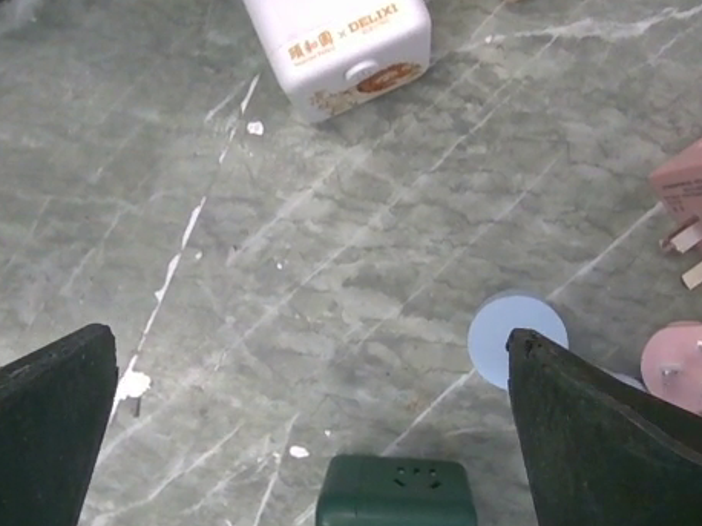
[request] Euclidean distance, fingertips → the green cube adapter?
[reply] 11.6 centimeters
